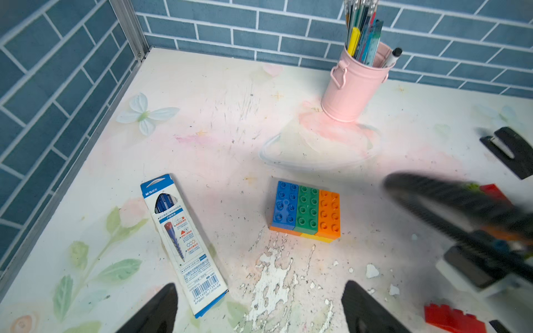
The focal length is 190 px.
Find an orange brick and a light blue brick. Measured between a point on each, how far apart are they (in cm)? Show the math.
Orange brick: pixel (328, 198), depth ≈ 28.5 cm
Light blue brick: pixel (245, 38), depth ≈ 49.2 cm
Offset across the image ≈ 39.9 cm
Depth offset = 49.2 − 28.5 = 20.7 cm
Total distance = √(offset across the image² + depth offset²) = √(39.9² + 20.7²) = 44.9 cm
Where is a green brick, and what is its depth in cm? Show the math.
Pixel: (308, 193)
Edge pixels: (305, 233), (310, 187)
Size in the image = √((310 − 305)² + (233 − 187)²) = 46 px
Real size ≈ 6.5 cm
Depth = focal length × real size ÷ size in the image = 190 × 6.5 ÷ 46 = 26.8 cm
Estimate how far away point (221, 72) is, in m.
0.468
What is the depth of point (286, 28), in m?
0.461
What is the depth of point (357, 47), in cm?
31.8
